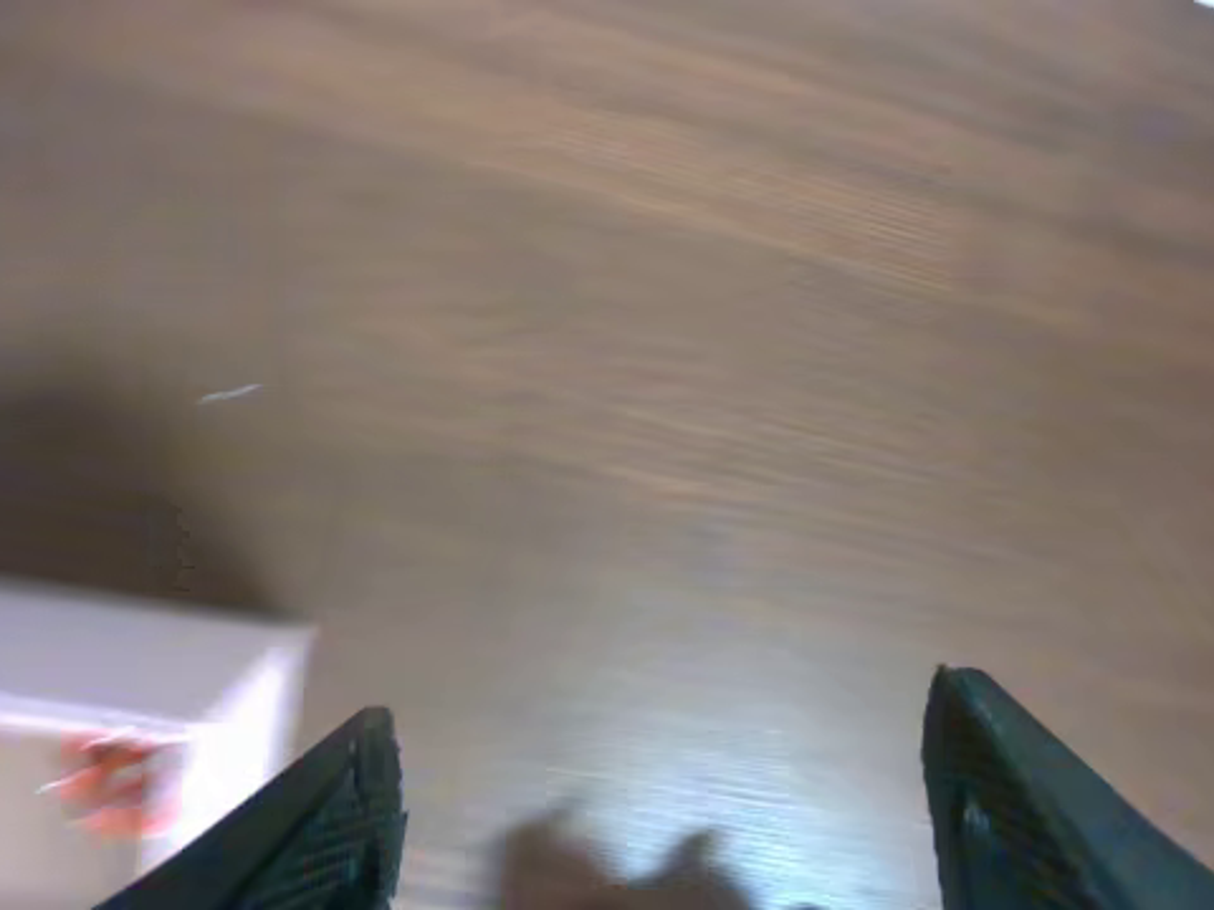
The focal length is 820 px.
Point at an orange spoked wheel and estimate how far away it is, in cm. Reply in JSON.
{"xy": [112, 792], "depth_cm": 26.9}
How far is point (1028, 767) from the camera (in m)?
0.072
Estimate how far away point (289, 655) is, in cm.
27.7
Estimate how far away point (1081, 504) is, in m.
0.330
